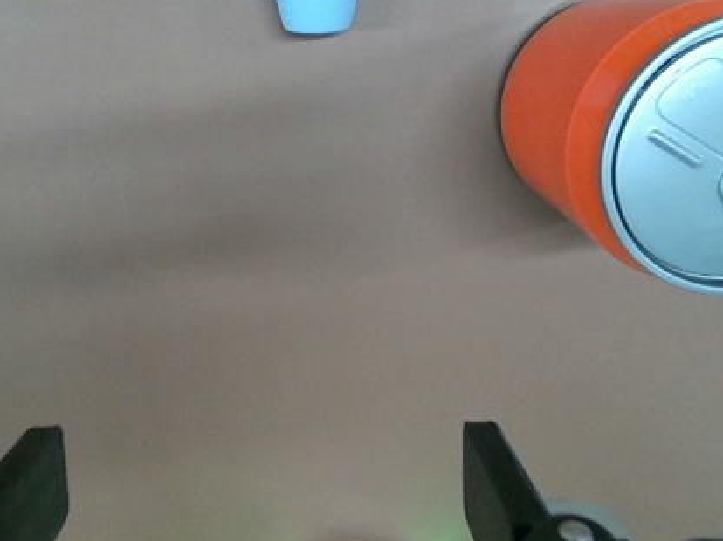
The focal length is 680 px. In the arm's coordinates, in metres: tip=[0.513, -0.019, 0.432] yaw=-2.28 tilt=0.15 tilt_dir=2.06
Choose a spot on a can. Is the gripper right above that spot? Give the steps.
Can: at (687, 124)
Going straight down, the gripper lands at: (320, 126)
Offset right in the image ~ 0.211 m
Offset up in the image ~ 0.036 m
Image right, in the arm's axes = (cos(yaw), sin(yaw)) = (cos(-2.28), sin(-2.28)) = (-0.651, -0.759)
Image up, in the arm's axes = (-sin(yaw), cos(yaw)) = (0.759, -0.651)
Move = offset right * image right + offset up * image up = 0.211 * (-0.651, -0.759) + 0.036 * (0.759, -0.651) = (-0.110, -0.184) m
New position = tip + move = (0.513, -0.019) + (-0.110, -0.184) = (0.403, -0.203) m
Length of the move = sqrt((-0.110)**2 + (-0.184)**2) = 0.214 m
Lined up (within 0.02 m)? 0.214 >= 0.02, so no
